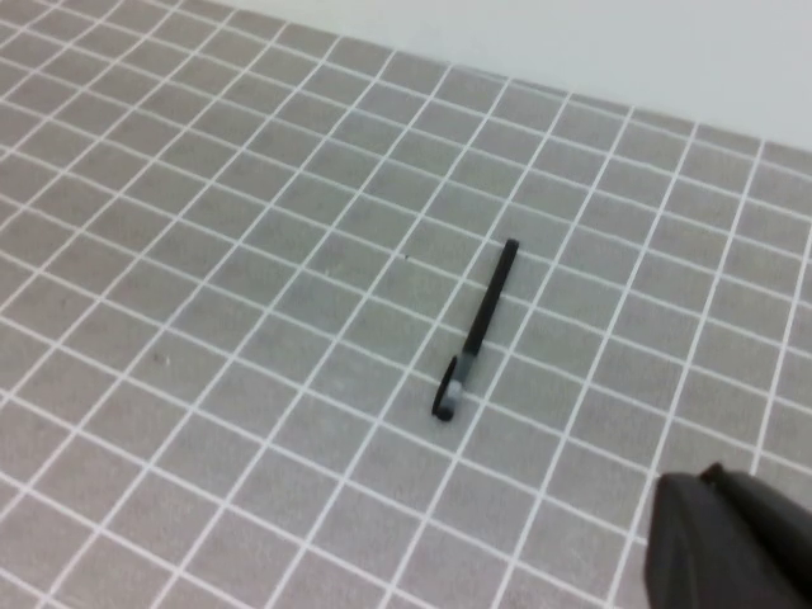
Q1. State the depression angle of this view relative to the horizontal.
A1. 53°

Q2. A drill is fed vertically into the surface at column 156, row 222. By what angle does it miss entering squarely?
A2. 0°

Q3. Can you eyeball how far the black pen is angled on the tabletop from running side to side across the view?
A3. 68°

